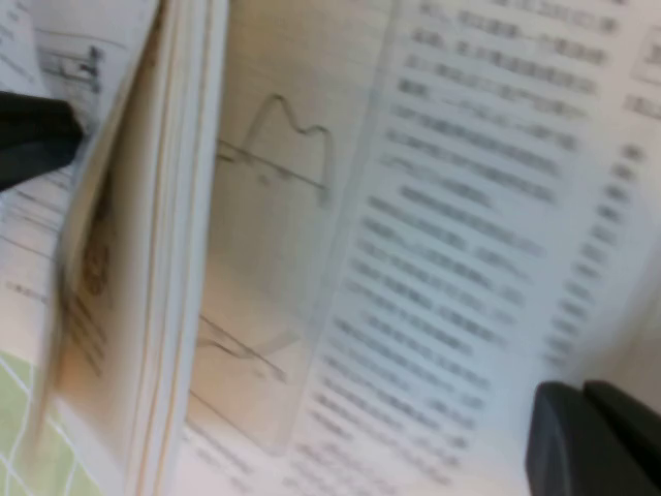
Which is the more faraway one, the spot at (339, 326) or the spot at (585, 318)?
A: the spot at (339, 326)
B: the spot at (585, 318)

A

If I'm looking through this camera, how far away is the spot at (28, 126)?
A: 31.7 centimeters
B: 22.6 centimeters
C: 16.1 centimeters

C

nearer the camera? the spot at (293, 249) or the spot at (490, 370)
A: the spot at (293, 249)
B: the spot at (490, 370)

B

